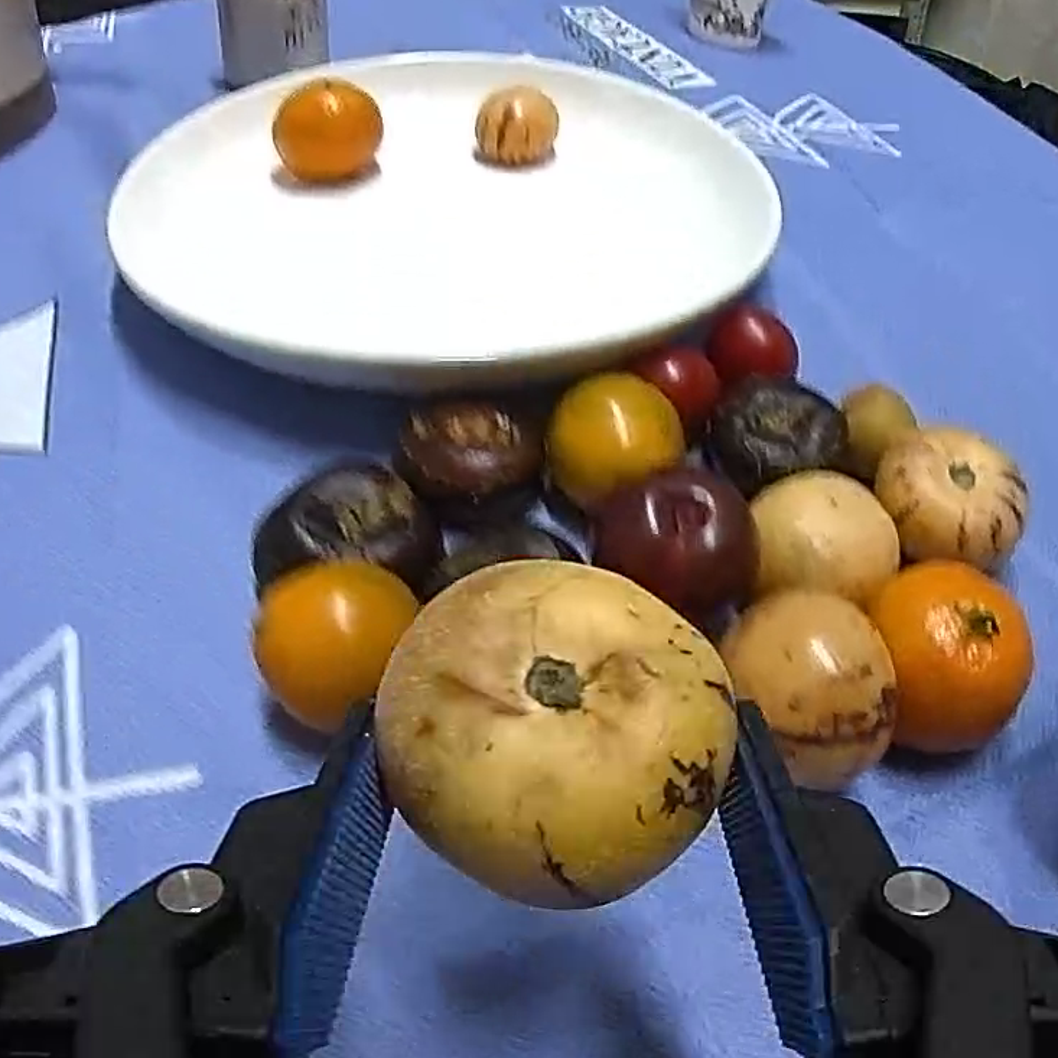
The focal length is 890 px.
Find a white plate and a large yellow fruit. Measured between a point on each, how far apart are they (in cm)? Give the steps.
White plate: at (443, 279), depth ≈ 31.7 cm
Large yellow fruit: at (556, 738), depth ≈ 9.6 cm
Offset in the image plane ≈ 11.5 cm
Depth offset = 31.7 - 9.6 = 22.1 cm
Total distance = √(offset in the image plane² + depth offset²) = √(11.5² + 22.1²) = 24.9 cm
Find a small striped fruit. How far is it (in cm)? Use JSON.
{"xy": [516, 127], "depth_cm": 36.7}
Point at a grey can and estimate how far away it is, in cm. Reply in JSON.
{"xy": [270, 7], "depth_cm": 42.3}
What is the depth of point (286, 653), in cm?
17.6
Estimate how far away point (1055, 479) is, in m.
0.28
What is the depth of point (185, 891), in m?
0.07
